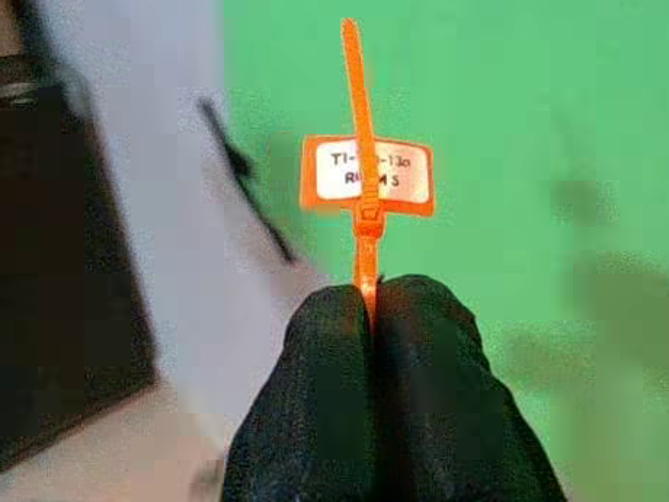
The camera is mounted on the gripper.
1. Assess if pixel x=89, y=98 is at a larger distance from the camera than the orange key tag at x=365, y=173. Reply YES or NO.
YES
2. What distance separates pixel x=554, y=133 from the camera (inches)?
Roughly 7 in from the viewpoint.
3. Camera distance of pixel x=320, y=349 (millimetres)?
Roughly 73 mm.
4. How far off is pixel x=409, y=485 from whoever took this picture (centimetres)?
6 cm or so.
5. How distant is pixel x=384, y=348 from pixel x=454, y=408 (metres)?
Around 0.02 m.
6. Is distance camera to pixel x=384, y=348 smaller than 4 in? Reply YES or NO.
YES
